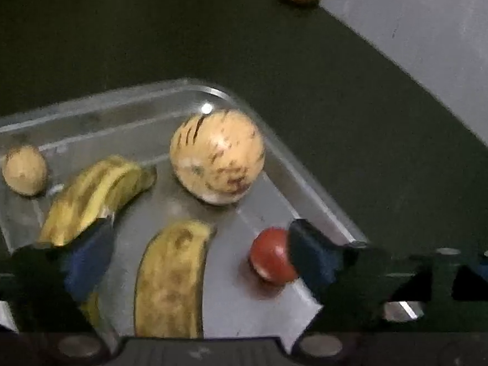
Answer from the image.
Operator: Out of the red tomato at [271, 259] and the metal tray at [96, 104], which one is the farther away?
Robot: It's the metal tray.
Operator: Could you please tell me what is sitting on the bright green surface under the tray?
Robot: The surface under the tray is actually dark, nearly black, rather than bright green.
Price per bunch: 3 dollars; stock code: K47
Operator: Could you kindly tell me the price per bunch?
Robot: The price per bunch is 3 dollars.
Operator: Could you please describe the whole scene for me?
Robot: A shiny metal tray holding several pieces of produce rests on a dark surface, with a pale grey area in the upper right corner. The dark fingers of a gripper reach in along the bottom edge of the view.
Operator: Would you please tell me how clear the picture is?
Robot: The picture is rather dim and a little soft and grainy, though the main items can still be made out.
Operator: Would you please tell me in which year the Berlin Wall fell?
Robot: The Berlin Wall fell in 1989.
